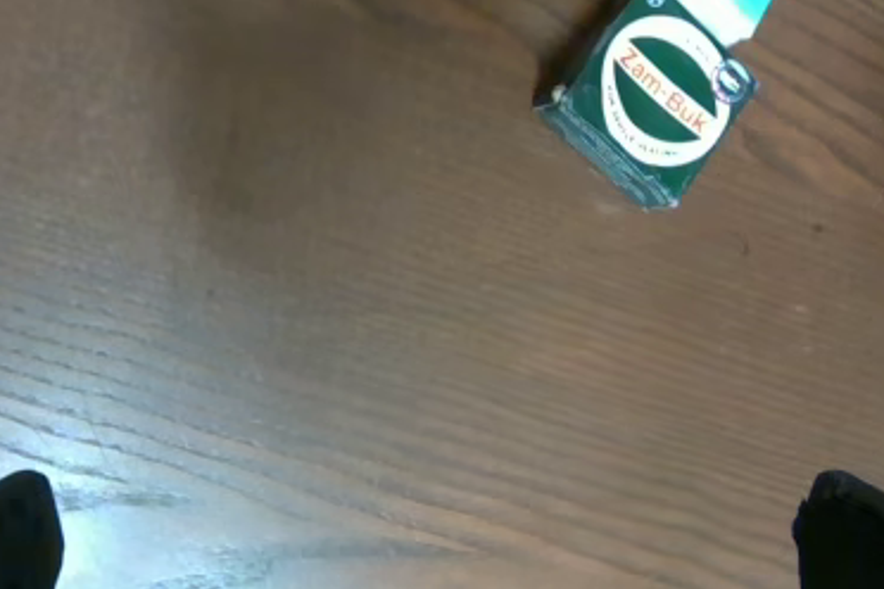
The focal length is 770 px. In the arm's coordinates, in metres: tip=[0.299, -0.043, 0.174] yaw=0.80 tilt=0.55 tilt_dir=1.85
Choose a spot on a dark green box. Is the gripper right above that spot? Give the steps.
Dark green box: pixel (645, 108)
Going straight down, the gripper lands at: (265, 348)
Offset right in the picture: about 0.134 m
Offset up in the picture: about 0.088 m
Picture right, in the arm's axes = (cos(yaw), sin(yaw)) = (cos(0.80), sin(0.80)) = (0.697, 0.717)
Picture up, in the arm's axes = (-sin(yaw), cos(yaw)) = (-0.717, 0.697)
Move = offset right * picture right + offset up * picture up = 0.134 * (0.697, 0.717) + 0.088 * (-0.717, 0.697) = (0.030, 0.157) m
New position = tip + move = (0.299, -0.043) + (0.030, 0.157) = (0.329, 0.114) m
Length of the move = sqrt(0.030^2 + 0.157^2) = 0.160 m
Lined up (within 0.02 m)? 0.160 >= 0.02, so no
